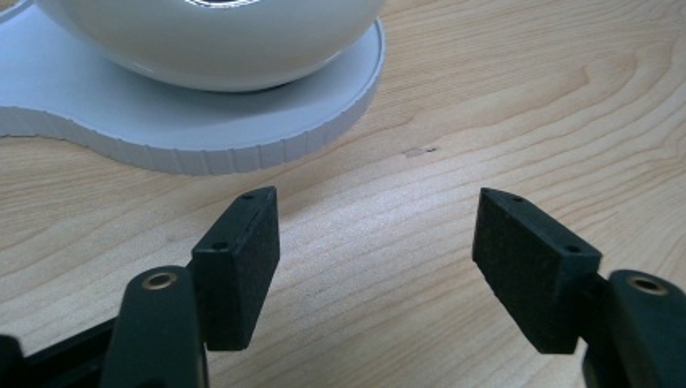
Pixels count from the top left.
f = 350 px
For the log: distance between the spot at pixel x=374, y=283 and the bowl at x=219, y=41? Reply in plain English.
The spot at pixel x=374, y=283 and the bowl at x=219, y=41 sit about 9.3 centimetres from each other.
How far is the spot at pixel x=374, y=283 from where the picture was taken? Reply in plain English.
From the viewpoint of this photo, the spot at pixel x=374, y=283 is 12.8 centimetres away.
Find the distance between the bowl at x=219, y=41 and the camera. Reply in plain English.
From where the picture was taken, the bowl at x=219, y=41 is about 9.8 centimetres away.
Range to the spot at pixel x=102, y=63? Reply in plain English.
Looking through the camera, the spot at pixel x=102, y=63 is about 14.7 centimetres away.
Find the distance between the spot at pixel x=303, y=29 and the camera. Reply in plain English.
Measured from the camera, the spot at pixel x=303, y=29 is 10.5 centimetres away.
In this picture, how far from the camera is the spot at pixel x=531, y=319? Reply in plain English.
The distance between the camera and the spot at pixel x=531, y=319 comes out to 7.6 centimetres.
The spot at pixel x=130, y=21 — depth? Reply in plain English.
From the viewpoint of this photo, the spot at pixel x=130, y=21 is 9.4 centimetres away.
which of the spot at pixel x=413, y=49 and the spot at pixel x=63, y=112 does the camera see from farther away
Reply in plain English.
Of the spot at pixel x=413, y=49 and the spot at pixel x=63, y=112, the camera is farther from the spot at pixel x=413, y=49.
